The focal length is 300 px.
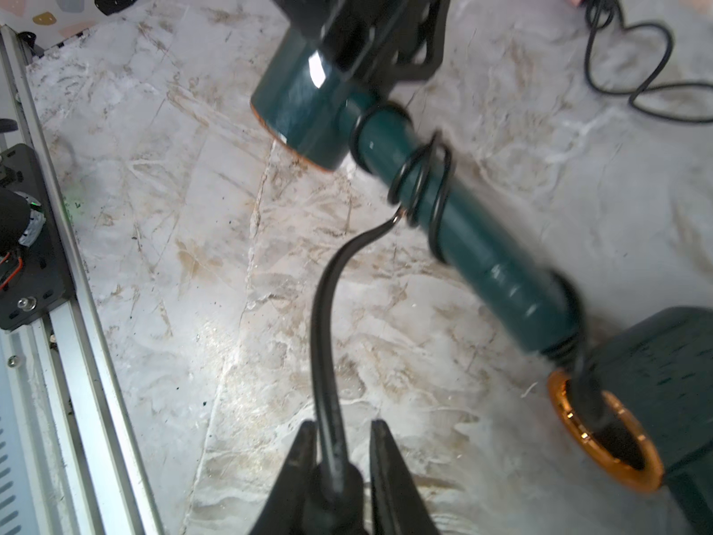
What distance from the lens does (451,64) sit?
0.344 m

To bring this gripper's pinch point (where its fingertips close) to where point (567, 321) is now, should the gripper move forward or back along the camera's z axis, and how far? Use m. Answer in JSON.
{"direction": "forward", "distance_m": 0.054}

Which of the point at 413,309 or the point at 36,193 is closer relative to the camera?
the point at 413,309

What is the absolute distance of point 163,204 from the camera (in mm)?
312

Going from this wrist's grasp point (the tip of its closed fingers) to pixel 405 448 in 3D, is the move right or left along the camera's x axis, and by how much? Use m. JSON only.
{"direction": "right", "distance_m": 0.042}

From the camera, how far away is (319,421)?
0.278ft

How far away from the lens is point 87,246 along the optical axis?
30.3cm

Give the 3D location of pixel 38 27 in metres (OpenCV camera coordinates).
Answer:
(-0.465, -0.326, 0.414)

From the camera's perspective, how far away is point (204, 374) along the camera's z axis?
265mm

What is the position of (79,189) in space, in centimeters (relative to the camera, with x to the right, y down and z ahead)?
(-31.1, -8.1, 32.2)

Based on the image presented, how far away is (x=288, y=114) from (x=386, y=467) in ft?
0.548

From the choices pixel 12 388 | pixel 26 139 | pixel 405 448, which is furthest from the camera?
pixel 26 139

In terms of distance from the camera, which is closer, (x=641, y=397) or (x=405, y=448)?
(x=641, y=397)

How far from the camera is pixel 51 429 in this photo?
256 millimetres

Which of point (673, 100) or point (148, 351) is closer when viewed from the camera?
point (148, 351)

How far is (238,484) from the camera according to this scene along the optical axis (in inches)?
9.51

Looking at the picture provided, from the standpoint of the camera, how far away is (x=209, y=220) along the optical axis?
0.305 metres

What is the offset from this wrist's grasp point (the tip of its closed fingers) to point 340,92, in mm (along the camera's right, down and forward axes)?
(-6, -140, 69)

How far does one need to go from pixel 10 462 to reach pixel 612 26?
2.385 ft

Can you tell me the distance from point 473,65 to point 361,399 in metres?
0.352

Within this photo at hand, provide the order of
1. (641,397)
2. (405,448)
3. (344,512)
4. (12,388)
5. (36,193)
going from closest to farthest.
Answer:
(344,512) < (641,397) < (405,448) < (12,388) < (36,193)

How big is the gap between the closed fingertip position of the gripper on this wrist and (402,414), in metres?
0.173

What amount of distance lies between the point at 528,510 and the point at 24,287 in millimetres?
484

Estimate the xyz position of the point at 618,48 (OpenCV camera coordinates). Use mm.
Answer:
(287, -224, 340)

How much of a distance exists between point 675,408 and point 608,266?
0.126 m

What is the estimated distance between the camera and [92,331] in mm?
279

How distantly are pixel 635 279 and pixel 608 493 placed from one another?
0.163 metres
